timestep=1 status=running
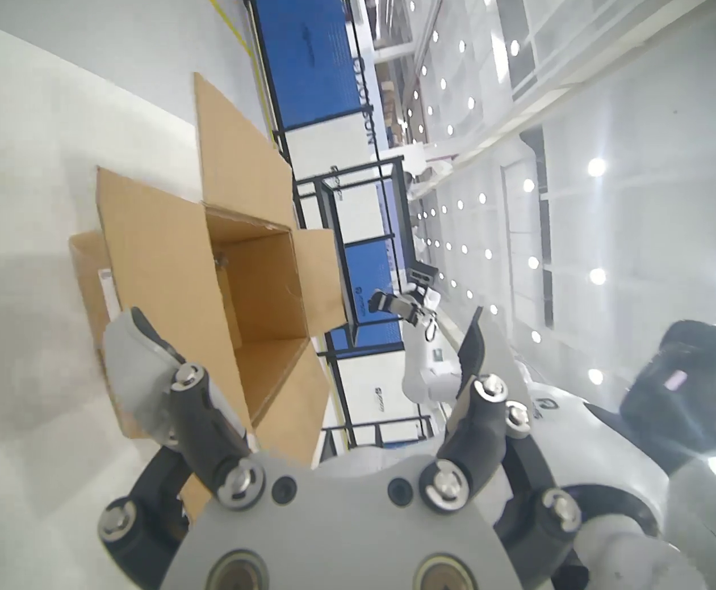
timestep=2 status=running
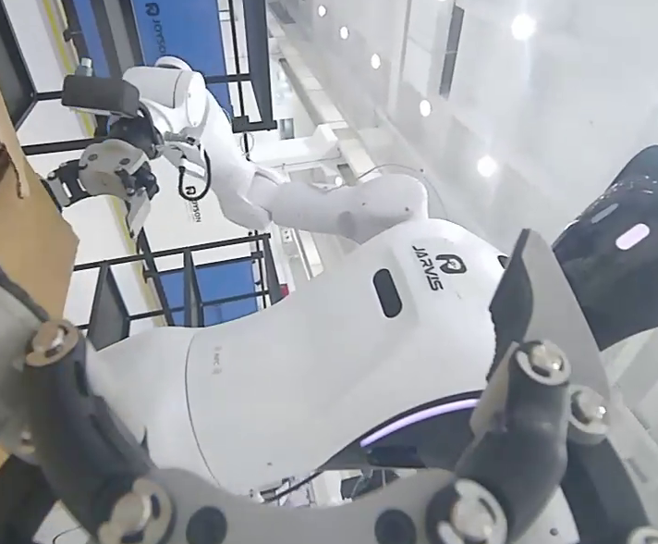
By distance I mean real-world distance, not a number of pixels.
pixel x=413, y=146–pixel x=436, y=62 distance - 1.1 meters
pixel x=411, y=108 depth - 5.6 meters
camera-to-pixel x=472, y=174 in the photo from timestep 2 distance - 5.2 meters
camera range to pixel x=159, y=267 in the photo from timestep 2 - 3.7 meters
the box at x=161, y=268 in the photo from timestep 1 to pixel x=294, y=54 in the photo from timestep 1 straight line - 3.6 meters
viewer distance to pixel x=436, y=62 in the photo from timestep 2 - 5.0 meters
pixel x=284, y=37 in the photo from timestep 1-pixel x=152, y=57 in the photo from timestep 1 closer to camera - Pixel x=152, y=57 in the photo from timestep 1
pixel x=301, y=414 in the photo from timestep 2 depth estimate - 0.5 meters
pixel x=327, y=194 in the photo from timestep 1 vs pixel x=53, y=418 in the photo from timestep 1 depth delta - 1.0 meters
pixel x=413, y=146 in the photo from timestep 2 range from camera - 5.7 meters
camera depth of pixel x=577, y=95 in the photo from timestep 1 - 3.6 meters
